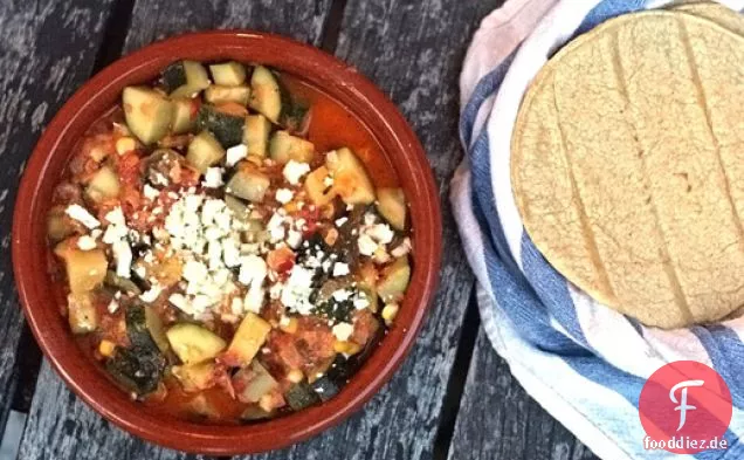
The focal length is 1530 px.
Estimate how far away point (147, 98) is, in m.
0.75
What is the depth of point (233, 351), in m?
0.74
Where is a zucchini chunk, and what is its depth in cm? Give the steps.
Pixel: (194, 343)
Edge pixels: (165, 334), (224, 349)
Apparent span = sqrt((224 - 165)^2 + (349 - 334)^2) = 61 px
Actual span ≈ 2.9 cm
Depth = focal length * actual span / apparent span = 1530 * 2.9 / 61 = 72.7 cm
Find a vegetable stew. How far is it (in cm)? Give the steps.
Pixel: (229, 244)
Edge pixels: (124, 89), (335, 391)
Apparent span = sqrt((335 - 124)^2 + (391 - 89)^2) = 368 px
Actual span ≈ 18.1 cm
Depth = focal length * actual span / apparent span = 1530 * 18.1 / 368 = 75.3 cm
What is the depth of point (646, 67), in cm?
78.5
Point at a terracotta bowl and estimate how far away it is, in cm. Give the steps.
Pixel: (104, 101)
Edge pixels: (34, 333), (417, 139)
Apparent span = sqrt((417 - 34)^2 + (333 - 139)^2) = 429 px
Actual span ≈ 20.9 cm
Depth = focal length * actual span / apparent span = 1530 * 20.9 / 429 = 74.5 cm
